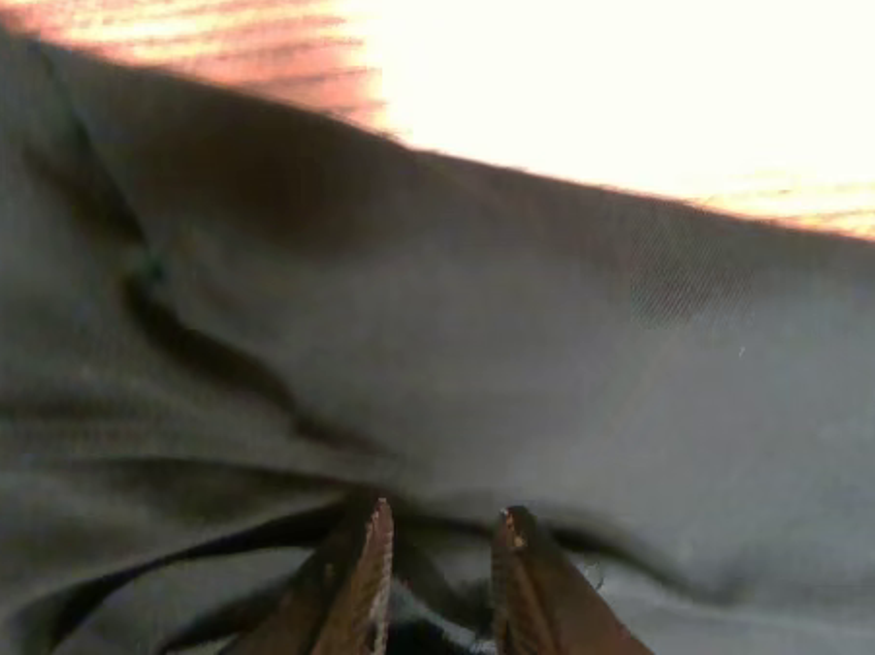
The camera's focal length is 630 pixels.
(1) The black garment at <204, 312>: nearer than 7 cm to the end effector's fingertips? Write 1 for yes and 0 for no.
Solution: 0
